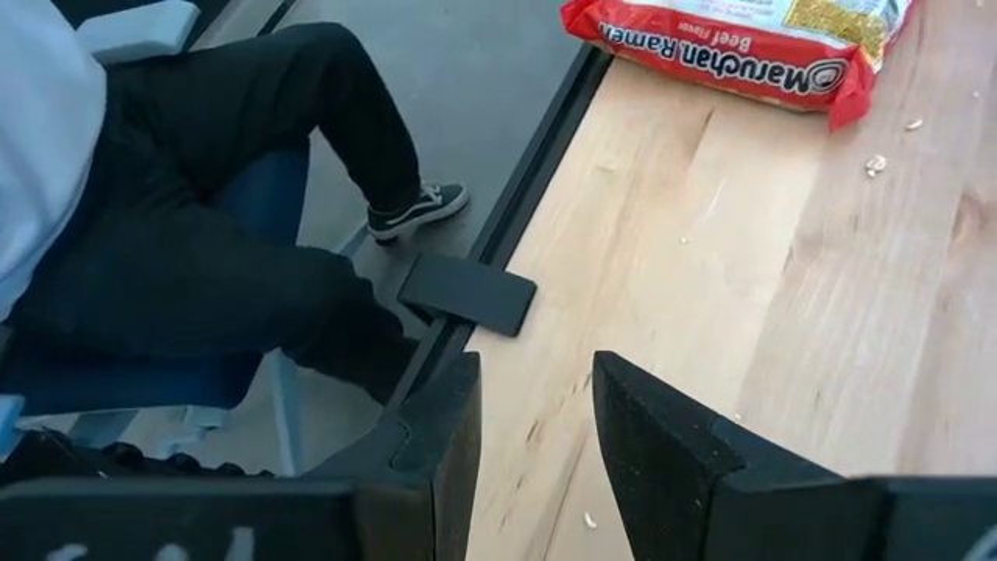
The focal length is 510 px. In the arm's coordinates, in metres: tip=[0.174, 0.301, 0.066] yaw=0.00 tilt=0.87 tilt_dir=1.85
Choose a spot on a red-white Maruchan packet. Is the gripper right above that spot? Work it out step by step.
Red-white Maruchan packet: pixel (790, 53)
Where the gripper would land: (597, 436)
Error right in the image ~ 0.091 m
Error up in the image ~ 0.135 m
Image right, in the arm's axes = (cos(yaw), sin(yaw)) = (cos(0.00), sin(0.00)) = (1.000, 0.000)
Image up, in the arm's axes = (-sin(yaw), cos(yaw)) = (0.000, 1.000)
Move = error right * image right + error up * image up = 0.091 * (1.000, 0.000) + 0.135 * (0.000, 1.000) = (0.091, 0.135) m
New position = tip + move = (0.174, 0.301) + (0.091, 0.135) = (0.265, 0.436) m
Length of the move = sqrt(0.091**2 + 0.135**2) = 0.163 m
Lined up (within 0.02 m)? 0.163 >= 0.02, so no
